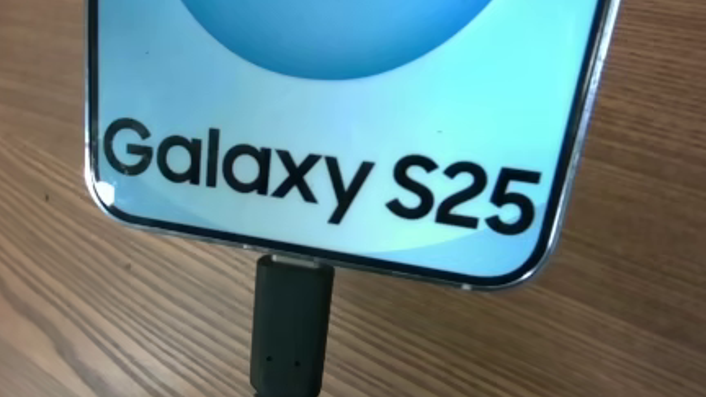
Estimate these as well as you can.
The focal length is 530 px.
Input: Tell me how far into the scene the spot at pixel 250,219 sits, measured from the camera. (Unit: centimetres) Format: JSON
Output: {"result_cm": 7.8}
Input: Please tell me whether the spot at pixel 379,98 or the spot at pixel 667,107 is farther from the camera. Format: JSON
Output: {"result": "spot at pixel 667,107"}
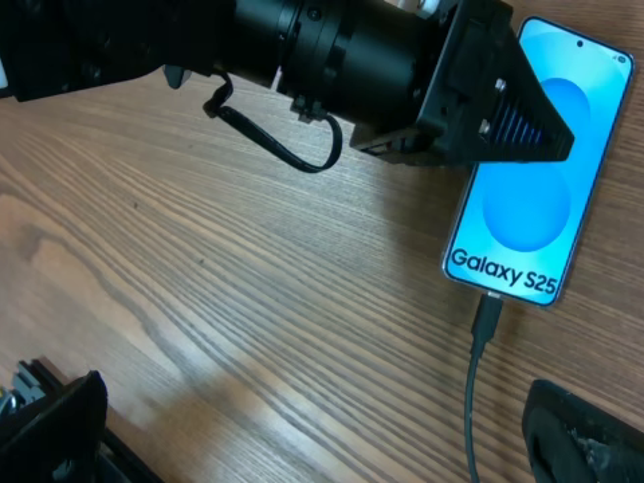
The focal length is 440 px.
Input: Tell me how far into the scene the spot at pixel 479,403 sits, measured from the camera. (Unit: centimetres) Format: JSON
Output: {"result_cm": 26.0}
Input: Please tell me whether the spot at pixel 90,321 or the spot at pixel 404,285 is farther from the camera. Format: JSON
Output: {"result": "spot at pixel 90,321"}
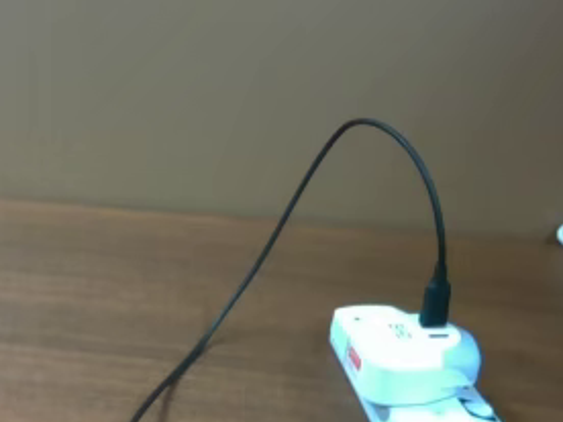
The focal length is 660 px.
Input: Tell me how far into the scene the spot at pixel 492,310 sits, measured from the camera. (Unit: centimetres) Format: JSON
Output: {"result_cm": 52.9}
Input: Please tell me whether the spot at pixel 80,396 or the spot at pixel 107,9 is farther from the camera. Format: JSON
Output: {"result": "spot at pixel 107,9"}
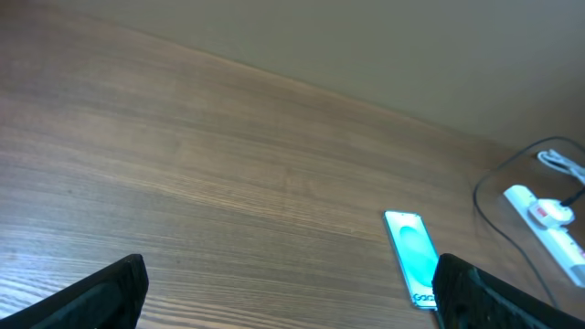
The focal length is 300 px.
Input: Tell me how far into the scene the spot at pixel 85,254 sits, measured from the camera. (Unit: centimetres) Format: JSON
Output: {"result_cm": 29.4}
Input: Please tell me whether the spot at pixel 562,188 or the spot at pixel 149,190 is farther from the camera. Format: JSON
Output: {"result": "spot at pixel 562,188"}
